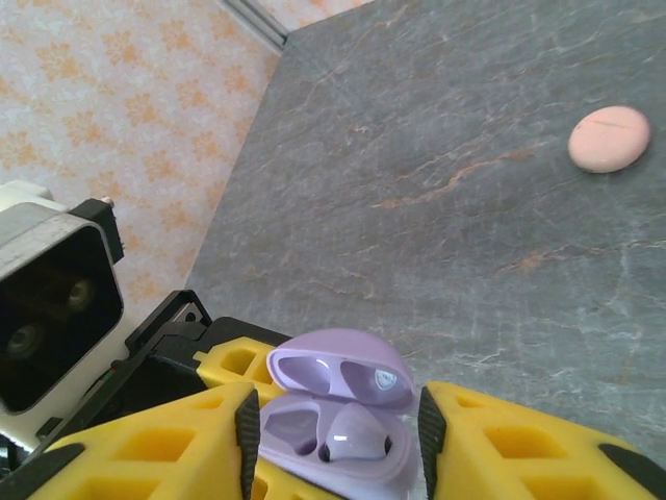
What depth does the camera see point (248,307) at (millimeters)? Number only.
551
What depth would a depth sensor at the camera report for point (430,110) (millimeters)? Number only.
445
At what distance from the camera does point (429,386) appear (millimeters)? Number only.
86
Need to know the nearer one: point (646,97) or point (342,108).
point (646,97)
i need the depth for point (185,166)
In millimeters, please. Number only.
745
